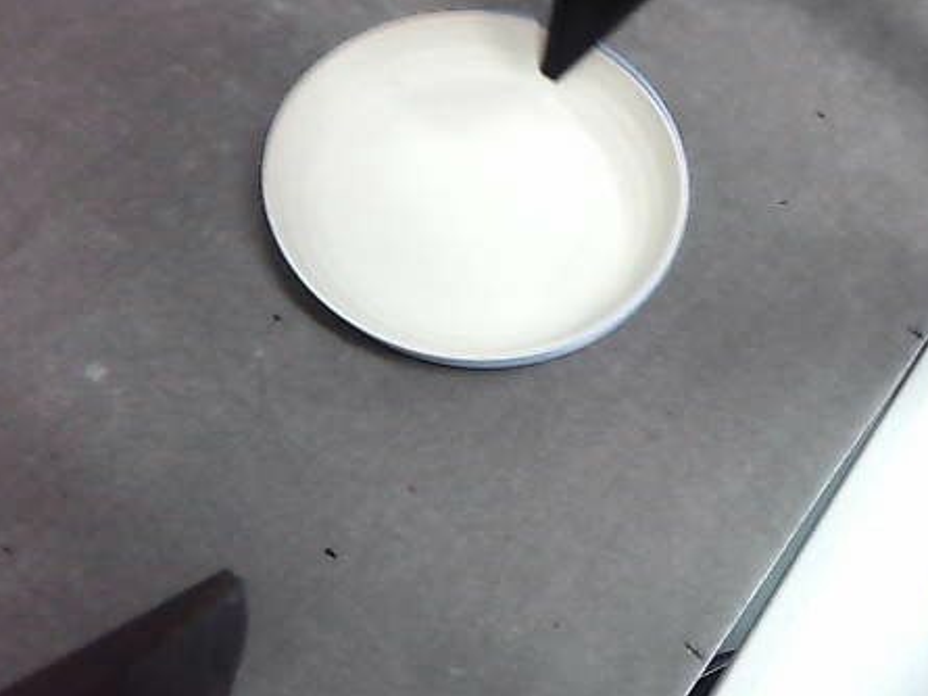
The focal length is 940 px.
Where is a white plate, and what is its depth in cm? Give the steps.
Location: (470, 188)
Edge pixels: (279, 104), (665, 272)
Size in pixels = √((665 - 279)² + (272 - 104)²) = 421 px
Physical size ≈ 21.7 cm
Depth = focal length × physical size / size in pixels = 940 × 21.7 / 421 = 48.5 cm
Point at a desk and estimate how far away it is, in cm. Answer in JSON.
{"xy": [126, 386], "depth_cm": 42.2}
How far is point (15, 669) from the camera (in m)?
0.357
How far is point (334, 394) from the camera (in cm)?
43.6
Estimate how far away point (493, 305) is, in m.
0.468
